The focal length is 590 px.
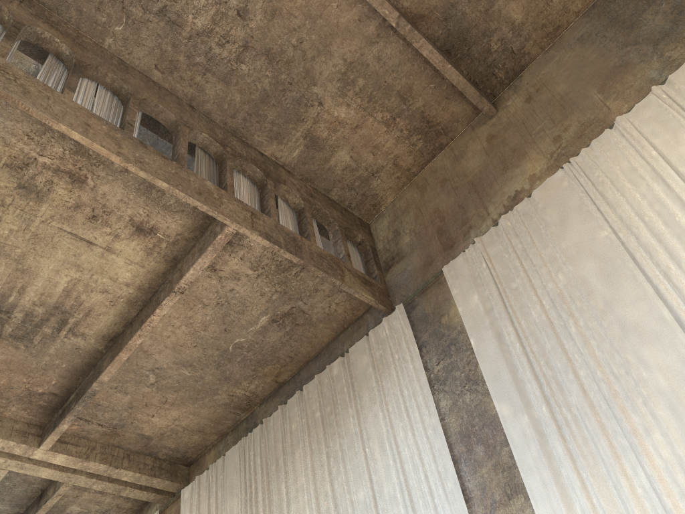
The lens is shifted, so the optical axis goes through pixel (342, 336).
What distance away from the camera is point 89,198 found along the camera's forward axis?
900 centimetres

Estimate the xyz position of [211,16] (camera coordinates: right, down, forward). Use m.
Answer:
(-2.10, -5.11, 9.39)

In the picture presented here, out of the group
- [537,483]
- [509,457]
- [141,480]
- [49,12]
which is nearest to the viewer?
[537,483]

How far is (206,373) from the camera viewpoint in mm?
12391

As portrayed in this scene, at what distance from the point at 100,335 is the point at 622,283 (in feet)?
29.4

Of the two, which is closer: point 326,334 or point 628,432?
point 628,432

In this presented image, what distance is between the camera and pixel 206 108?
10.5 meters

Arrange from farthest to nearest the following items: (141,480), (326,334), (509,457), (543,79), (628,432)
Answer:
1. (141,480)
2. (326,334)
3. (543,79)
4. (509,457)
5. (628,432)

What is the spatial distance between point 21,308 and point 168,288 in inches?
107

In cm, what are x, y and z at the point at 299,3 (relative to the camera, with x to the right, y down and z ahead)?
(-69, -535, 944)

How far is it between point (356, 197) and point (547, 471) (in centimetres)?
718

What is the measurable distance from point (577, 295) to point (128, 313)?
769 cm

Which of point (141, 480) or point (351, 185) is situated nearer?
point (351, 185)

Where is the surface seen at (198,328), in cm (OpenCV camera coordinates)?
(-279, -15, 1140)

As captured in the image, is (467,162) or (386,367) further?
(467,162)

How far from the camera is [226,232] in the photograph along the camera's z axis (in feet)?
30.1

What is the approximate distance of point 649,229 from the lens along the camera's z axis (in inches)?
296

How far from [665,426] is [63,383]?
1074 centimetres

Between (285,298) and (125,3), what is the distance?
538cm

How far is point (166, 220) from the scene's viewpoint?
31.1 feet

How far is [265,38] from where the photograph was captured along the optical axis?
32.0 feet

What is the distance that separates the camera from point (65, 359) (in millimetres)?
11487

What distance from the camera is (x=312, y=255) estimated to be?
1012cm
